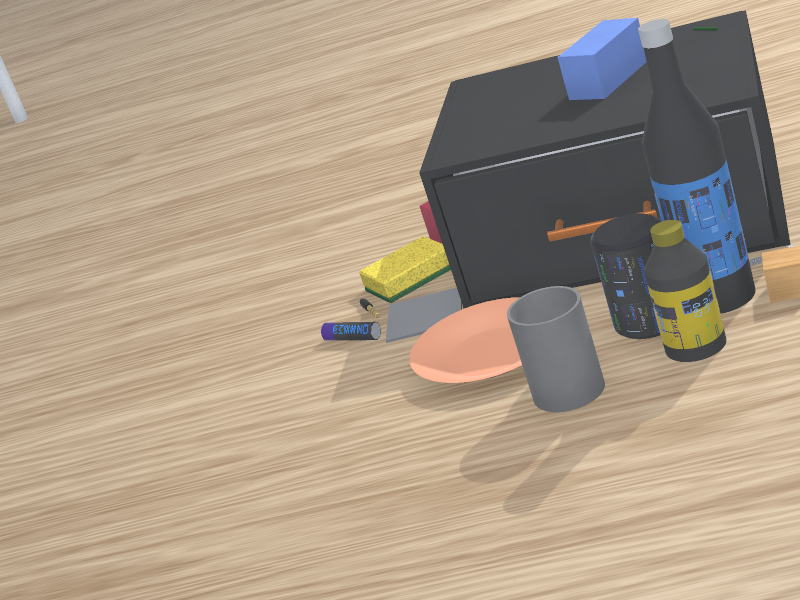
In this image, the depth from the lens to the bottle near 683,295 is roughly 1.41 metres.
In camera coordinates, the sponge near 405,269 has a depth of 1.76 metres.
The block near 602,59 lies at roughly 1.63 metres from the camera.
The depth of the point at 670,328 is 1.43 metres.
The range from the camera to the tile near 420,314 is 1.70 metres.
